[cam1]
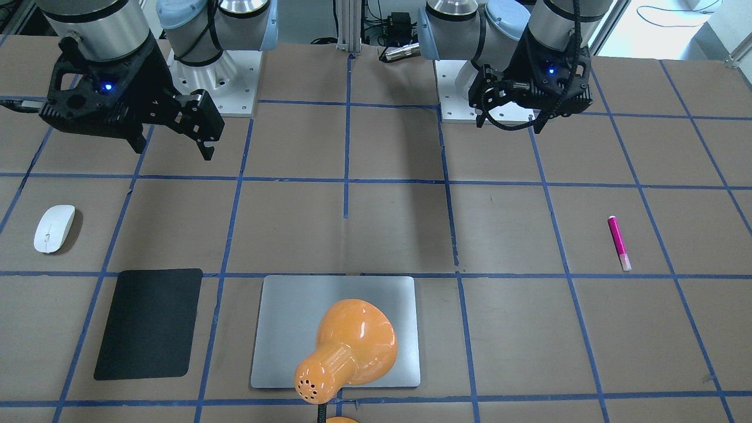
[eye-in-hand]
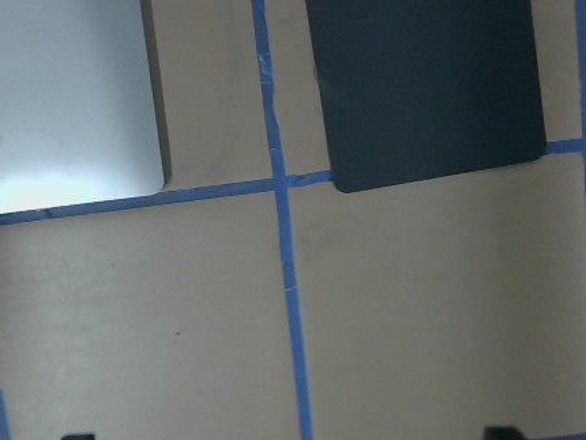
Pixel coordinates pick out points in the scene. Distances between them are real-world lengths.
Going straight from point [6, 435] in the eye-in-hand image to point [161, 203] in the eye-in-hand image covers 227 millimetres.
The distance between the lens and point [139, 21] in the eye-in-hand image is 451 millimetres.
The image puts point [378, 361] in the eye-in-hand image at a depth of 508 millimetres.
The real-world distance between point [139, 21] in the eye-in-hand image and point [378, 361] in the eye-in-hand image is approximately 317 millimetres.
